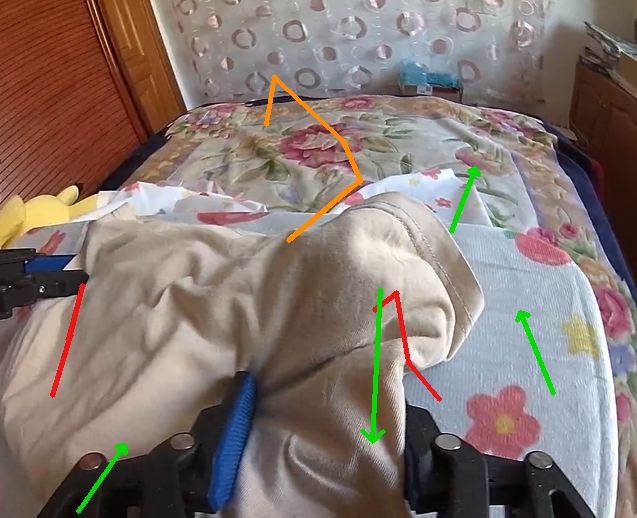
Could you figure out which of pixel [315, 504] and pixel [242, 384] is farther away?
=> pixel [242, 384]
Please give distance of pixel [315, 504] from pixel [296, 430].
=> approx. 0.026 metres
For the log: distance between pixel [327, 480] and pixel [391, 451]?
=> approx. 0.022 metres
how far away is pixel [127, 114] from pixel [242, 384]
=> approx. 1.294 metres
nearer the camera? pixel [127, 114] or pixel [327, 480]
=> pixel [327, 480]
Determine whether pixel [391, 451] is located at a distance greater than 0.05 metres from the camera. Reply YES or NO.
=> YES
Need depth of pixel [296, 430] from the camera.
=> approx. 0.093 metres
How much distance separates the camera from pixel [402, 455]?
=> approx. 0.075 metres
